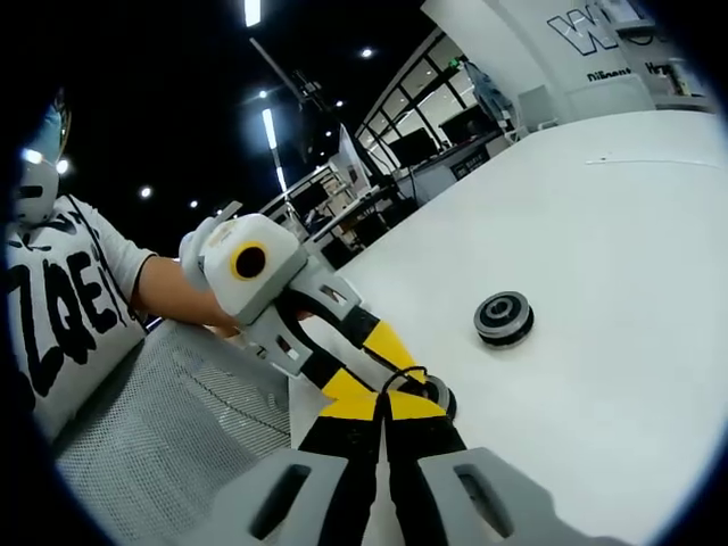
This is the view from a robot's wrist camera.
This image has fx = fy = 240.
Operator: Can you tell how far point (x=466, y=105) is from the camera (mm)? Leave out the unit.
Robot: 2657
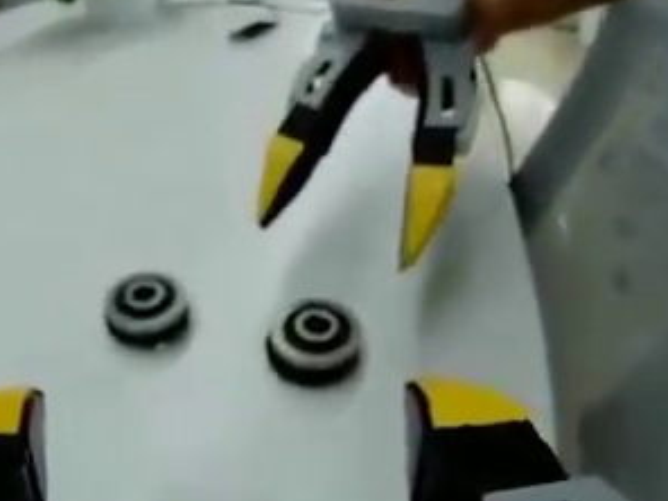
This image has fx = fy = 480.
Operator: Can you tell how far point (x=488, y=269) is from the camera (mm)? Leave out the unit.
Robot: 291
